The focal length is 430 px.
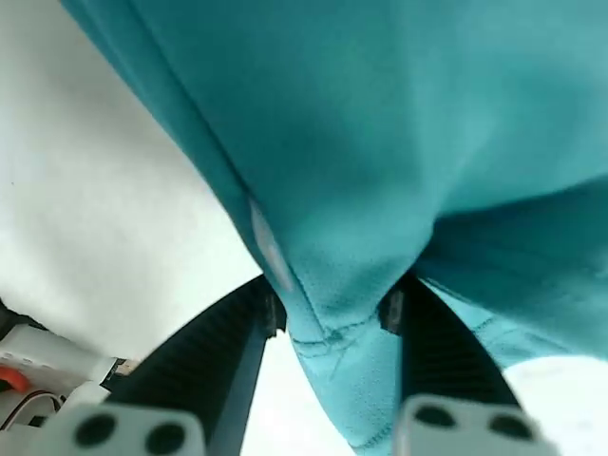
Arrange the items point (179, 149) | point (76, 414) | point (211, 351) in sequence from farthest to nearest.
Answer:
point (179, 149)
point (211, 351)
point (76, 414)

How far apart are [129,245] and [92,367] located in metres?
0.095

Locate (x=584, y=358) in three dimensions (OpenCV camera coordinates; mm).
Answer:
(90, 43, 142)

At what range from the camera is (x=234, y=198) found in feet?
0.406

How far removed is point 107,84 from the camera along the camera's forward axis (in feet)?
0.387

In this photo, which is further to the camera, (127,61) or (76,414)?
(127,61)

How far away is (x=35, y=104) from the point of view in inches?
5.06

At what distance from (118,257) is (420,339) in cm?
12.2

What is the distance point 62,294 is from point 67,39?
124mm

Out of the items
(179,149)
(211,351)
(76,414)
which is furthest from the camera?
(179,149)

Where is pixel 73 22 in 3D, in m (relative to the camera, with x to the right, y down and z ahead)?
(-0.061, -0.052, 0.109)

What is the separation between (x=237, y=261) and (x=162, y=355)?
0.060m

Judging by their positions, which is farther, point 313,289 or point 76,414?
point 313,289

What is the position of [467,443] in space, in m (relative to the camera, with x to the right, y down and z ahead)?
(0.025, 0.035, 0.069)

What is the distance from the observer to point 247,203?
124 mm

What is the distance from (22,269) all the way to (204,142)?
12.8cm

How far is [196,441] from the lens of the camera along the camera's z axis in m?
0.071

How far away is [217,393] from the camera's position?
0.086 metres

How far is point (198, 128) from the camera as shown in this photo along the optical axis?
11.5 centimetres

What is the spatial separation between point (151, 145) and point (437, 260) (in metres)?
0.092

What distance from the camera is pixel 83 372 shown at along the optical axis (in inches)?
8.49

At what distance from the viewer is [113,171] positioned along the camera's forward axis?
0.138 metres

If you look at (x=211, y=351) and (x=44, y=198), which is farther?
(x=44, y=198)
